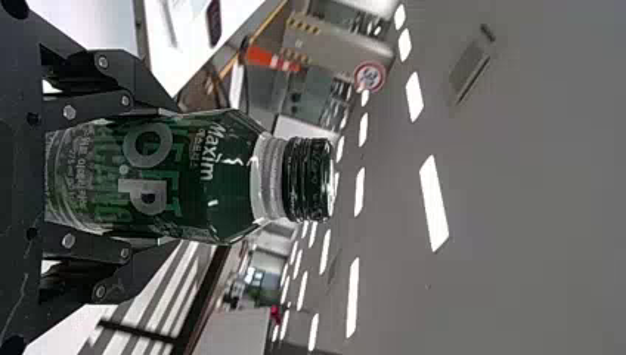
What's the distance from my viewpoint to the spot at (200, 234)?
5.1 in

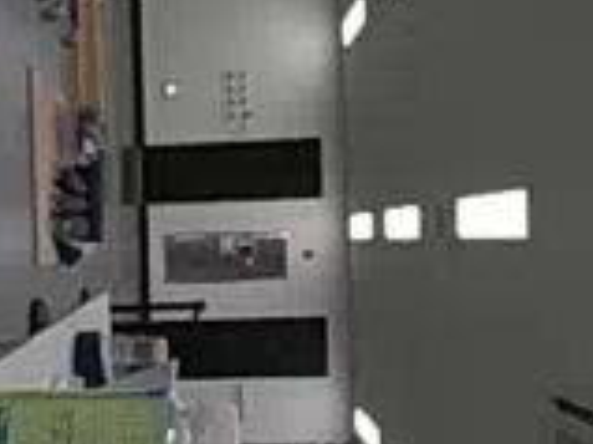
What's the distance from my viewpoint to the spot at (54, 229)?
190.9 in

